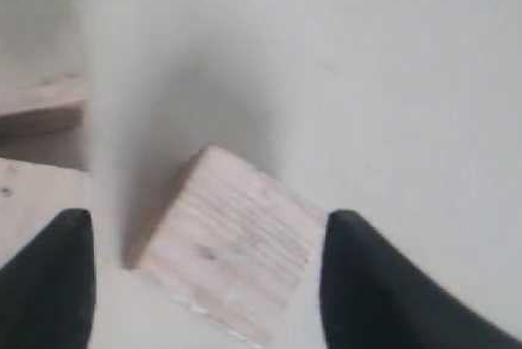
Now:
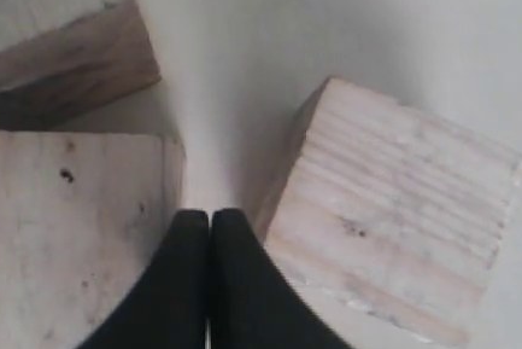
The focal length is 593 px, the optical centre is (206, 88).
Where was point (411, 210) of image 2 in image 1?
[248, 245]
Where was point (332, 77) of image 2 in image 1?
[212, 143]
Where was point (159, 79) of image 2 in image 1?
[80, 125]
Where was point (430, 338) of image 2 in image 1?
[247, 336]
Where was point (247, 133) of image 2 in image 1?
[140, 175]
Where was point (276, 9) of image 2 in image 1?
[178, 82]
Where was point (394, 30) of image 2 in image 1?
[261, 113]
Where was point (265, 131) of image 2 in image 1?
[155, 175]
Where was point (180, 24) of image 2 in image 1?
[101, 81]
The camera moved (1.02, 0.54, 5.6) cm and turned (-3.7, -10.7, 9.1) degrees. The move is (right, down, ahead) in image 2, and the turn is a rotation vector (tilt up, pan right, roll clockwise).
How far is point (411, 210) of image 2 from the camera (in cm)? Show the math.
In image 1: (248, 245)
Lens distortion: small
Corrected for the turn = (248, 245) rotated by (3.7, 10.7, -9.1) degrees = (382, 192)
Parallax in x = 382 - 411 = -29 px
Pixels from centre = 382 - 206 = 176 px
Depth = (focal length * move right - pixels from centre * move ahead) / parallax = (593 * 1.02 - 176 * 5.6) / (-29) = (604.86 - 985.6) / (-29) = -380.74 / (-29) = 13.1 cm
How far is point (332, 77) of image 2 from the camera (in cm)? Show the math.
In image 1: (212, 143)
Lens distortion: small
Corrected for the turn = (212, 143) rotated by (3.7, 10.7, -9.1) degrees = (329, 95)
Parallax in y = 95 - 77 = 18 px
Pixels from centre = 95 - 88 = 7 px
Depth = (focal length * move down - pixels from centre * move ahead) / parallax = (593 * 0.54 - 7 * 5.6) / 18 = (320.22 - 39.2) / 18 = 281.02 / 18 = 15.6 cm
